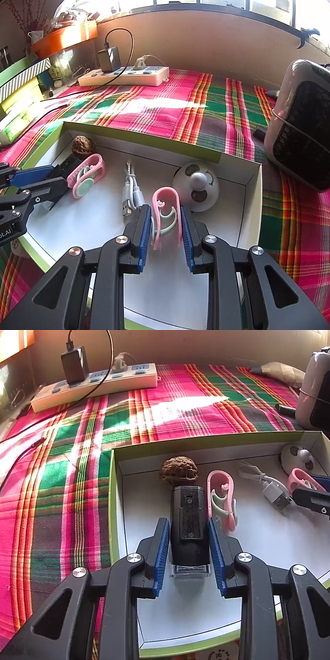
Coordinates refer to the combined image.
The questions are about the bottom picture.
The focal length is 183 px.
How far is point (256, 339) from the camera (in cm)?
39.7
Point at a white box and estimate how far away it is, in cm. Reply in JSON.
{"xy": [256, 437], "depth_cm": 16.5}
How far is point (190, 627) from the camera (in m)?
0.09
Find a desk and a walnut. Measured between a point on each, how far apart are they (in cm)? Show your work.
Desk: pixel (49, 512), depth ≈ 13.4 cm
Walnut: pixel (178, 471), depth ≈ 13.9 cm
Offset in the image plane ≈ 13.0 cm
Depth offset = 13.9 − 13.4 = 0.5 cm
Straight-line distance = √(offset in the image plane² + depth offset²) = √(13.0² + 0.5²) = 13.0 cm
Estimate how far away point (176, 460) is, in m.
0.14
